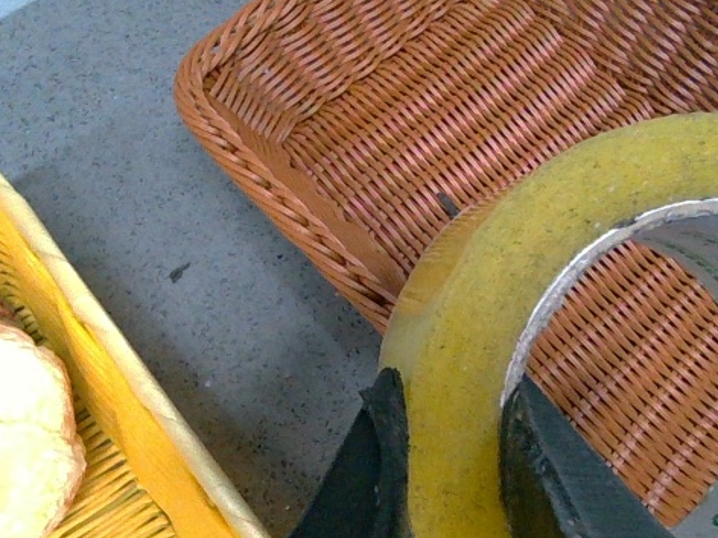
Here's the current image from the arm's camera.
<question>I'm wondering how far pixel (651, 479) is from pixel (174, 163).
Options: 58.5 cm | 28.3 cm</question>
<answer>28.3 cm</answer>
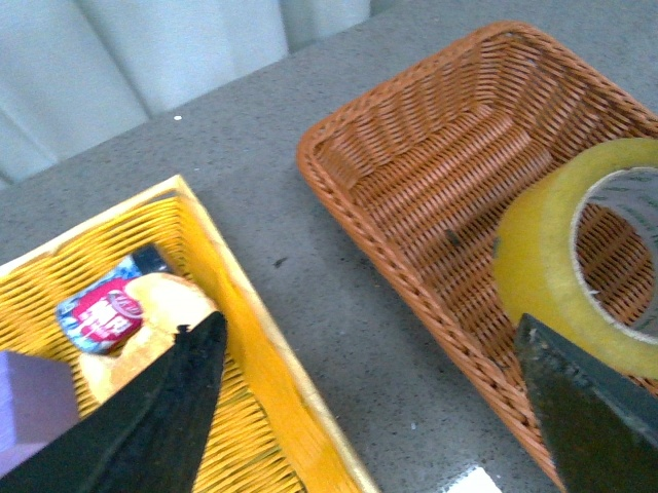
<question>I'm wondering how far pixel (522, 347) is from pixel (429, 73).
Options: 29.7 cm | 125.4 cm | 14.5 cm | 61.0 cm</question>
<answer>29.7 cm</answer>
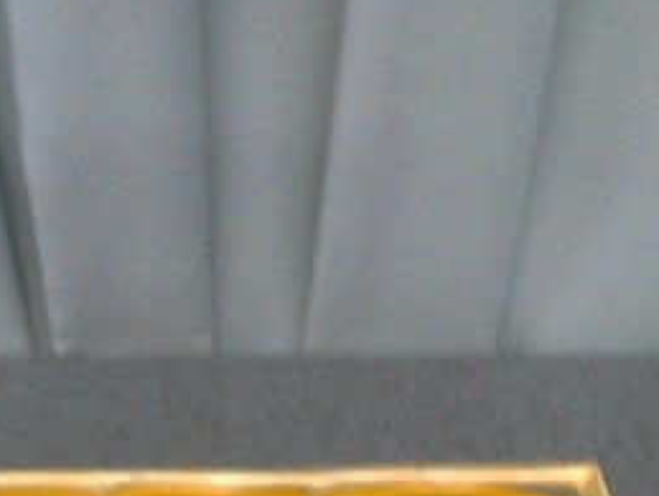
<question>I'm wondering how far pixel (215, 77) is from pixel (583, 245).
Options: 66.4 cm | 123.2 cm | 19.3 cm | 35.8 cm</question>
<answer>19.3 cm</answer>
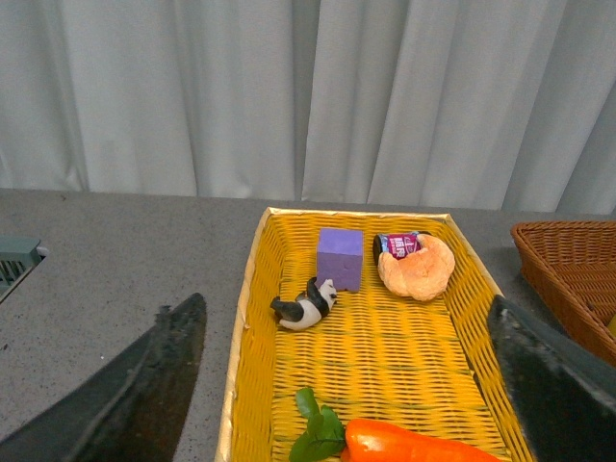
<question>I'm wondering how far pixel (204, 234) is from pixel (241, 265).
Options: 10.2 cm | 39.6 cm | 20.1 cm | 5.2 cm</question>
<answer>10.2 cm</answer>
